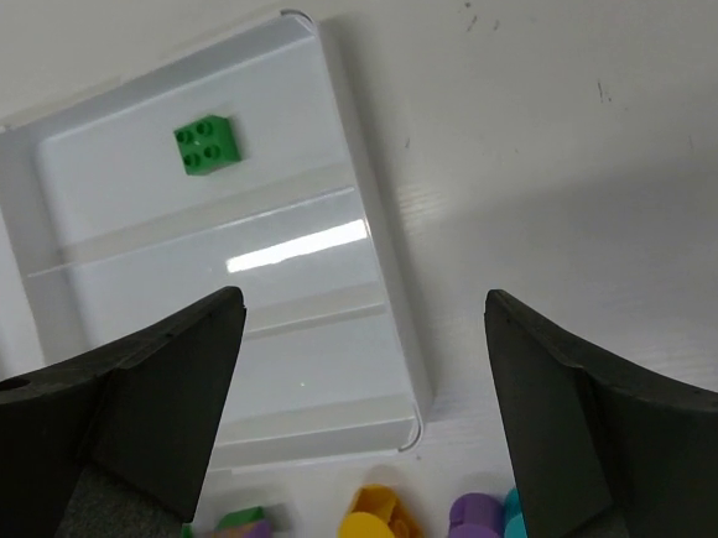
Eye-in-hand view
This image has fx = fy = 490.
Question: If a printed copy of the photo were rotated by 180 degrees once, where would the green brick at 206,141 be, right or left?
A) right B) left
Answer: A) right

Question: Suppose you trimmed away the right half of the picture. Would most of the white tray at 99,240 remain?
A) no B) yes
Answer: B) yes

